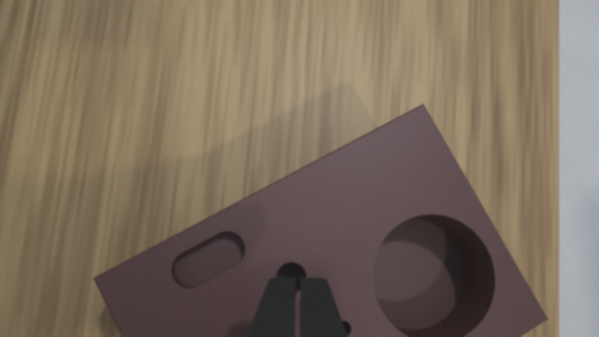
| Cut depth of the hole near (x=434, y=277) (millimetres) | 22 millimeters |
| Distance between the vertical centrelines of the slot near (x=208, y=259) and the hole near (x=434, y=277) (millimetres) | 68 millimeters |
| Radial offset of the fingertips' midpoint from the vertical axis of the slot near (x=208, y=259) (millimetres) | 23 millimeters |
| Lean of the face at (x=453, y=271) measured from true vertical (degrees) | 90° |
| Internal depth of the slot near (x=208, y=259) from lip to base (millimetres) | 6 millimeters |
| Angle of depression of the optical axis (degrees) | 80° |
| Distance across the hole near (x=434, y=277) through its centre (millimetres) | 38 millimeters |
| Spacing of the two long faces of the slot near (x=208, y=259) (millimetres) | 11 millimeters |
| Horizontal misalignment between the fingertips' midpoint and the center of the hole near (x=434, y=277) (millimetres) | 45 millimeters |
